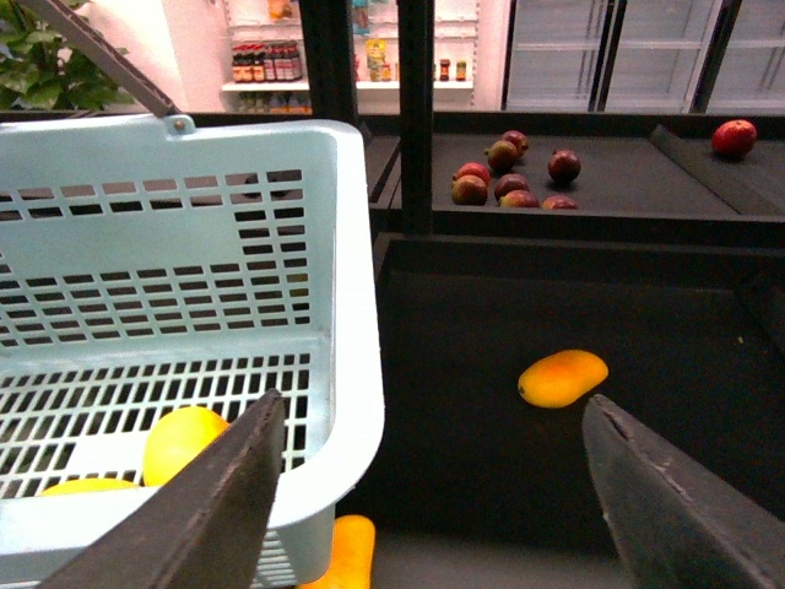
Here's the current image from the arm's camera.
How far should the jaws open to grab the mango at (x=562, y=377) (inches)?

About 2.4 inches.

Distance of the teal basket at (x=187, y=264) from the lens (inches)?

About 15.1 inches.

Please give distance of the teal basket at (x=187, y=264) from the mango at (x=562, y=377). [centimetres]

About 42.7 centimetres.

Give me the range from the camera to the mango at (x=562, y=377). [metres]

About 0.576 metres.

